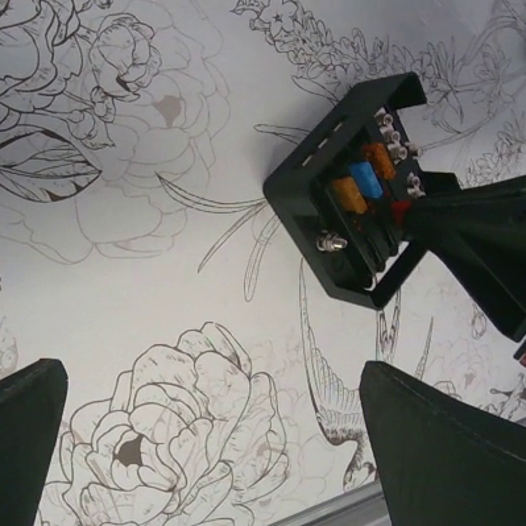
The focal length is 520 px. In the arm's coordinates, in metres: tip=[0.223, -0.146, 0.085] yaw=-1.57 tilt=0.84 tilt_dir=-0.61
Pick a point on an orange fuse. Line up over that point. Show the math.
Orange fuse: pixel (377, 154)
Where the gripper would land: (95, 314)
Error right in the picture ≈ 0.132 m
Error up in the picture ≈ 0.068 m
Picture right, in the arm's axes = (cos(yaw), sin(yaw)) = (cos(-1.57), sin(-1.57)) = (0.001, -1.000)
Picture up, in the arm's axes = (-sin(yaw), cos(yaw)) = (1.000, 0.001)
Move = error right · picture right + error up · picture up = 0.132 · (0.001, -1.000) + 0.068 · (1.000, 0.001) = (0.068, -0.132) m
New position = tip + move = (0.223, -0.146) + (0.068, -0.132) = (0.291, -0.278) m
Distance to move = √(0.068² + (-0.132)²) = 0.148 m
Lined up to begin with (within 0.02 m)? 0.148 ≥ 0.02, so no
